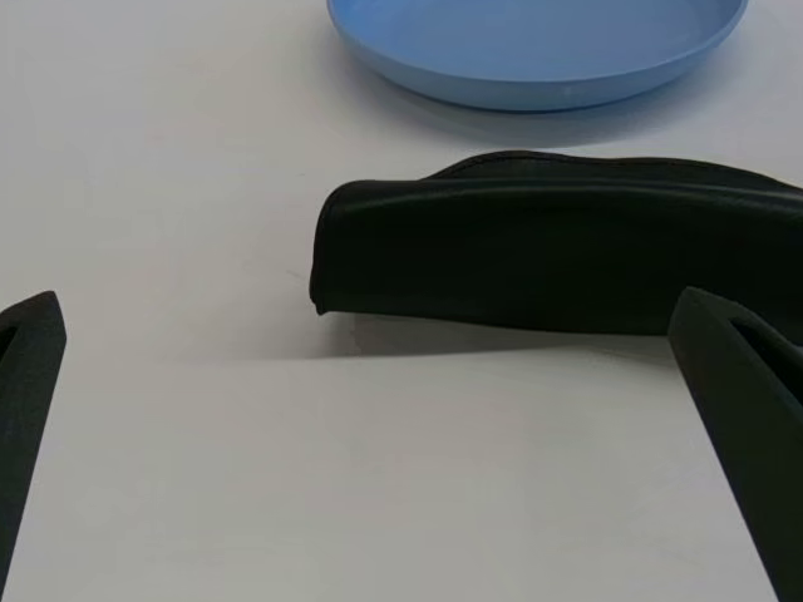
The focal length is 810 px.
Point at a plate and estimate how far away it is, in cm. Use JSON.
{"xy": [537, 6], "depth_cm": 42.8}
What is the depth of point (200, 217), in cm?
33.9
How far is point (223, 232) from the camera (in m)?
0.330
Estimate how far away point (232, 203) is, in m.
0.343
